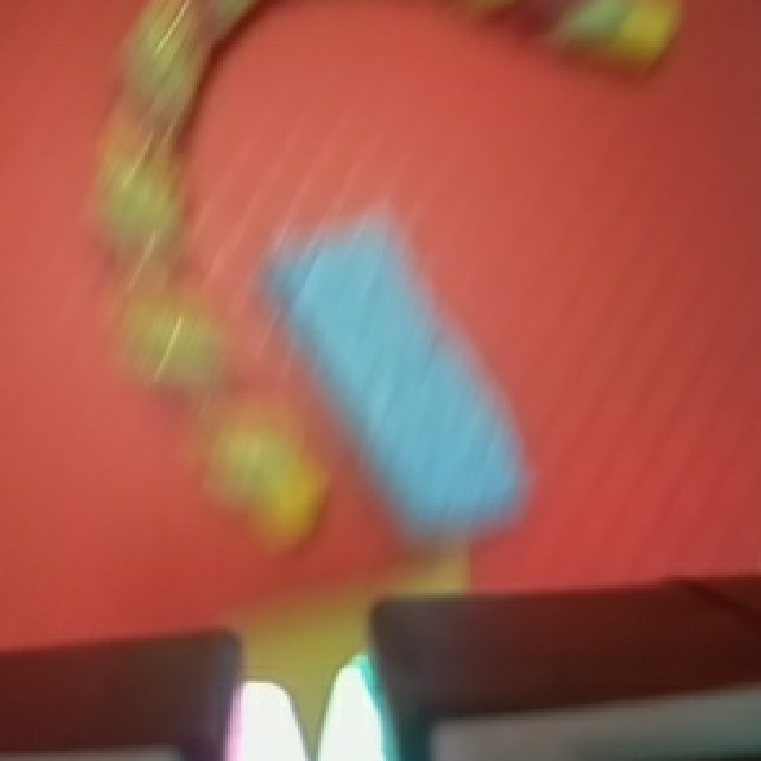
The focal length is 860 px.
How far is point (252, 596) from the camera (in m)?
0.184
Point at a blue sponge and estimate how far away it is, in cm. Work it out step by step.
Location: (410, 394)
Opposite edges: (317, 236), (487, 526)
Apparent span = √((487 − 317)² + (526 − 236)²) = 336 px
Physical span ≈ 7.3 cm
Distance = focal length × physical span / apparent span = 860 × 7.3 / 336 = 18.7 cm
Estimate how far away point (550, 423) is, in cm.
18.6
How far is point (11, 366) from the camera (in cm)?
18.7
